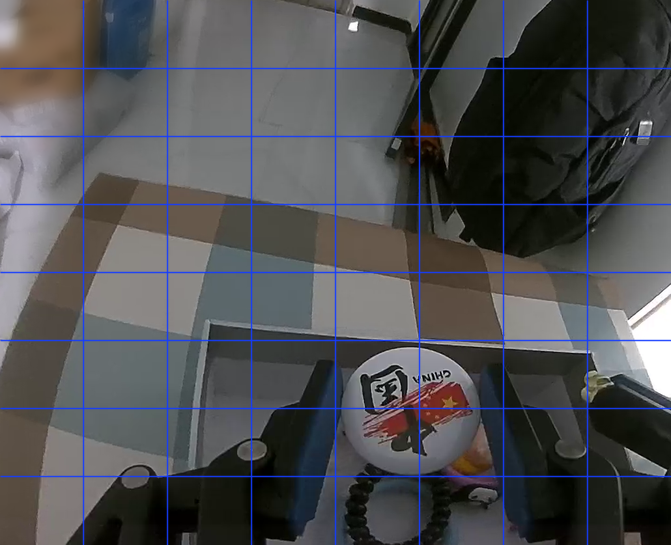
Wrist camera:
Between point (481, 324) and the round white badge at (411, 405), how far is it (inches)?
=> Around 6.2 inches.
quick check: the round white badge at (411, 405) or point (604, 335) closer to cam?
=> The round white badge at (411, 405).
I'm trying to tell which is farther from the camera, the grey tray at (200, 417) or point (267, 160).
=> Point (267, 160).
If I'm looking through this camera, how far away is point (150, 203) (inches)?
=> Around 9.4 inches.
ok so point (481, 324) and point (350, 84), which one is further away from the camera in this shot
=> Point (350, 84).
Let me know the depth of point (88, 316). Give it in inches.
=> Around 7.1 inches.
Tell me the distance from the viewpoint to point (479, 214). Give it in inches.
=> Around 20.5 inches.
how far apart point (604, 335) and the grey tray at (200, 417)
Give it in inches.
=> Around 11.8 inches.
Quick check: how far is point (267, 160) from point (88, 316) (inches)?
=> Around 33.5 inches.
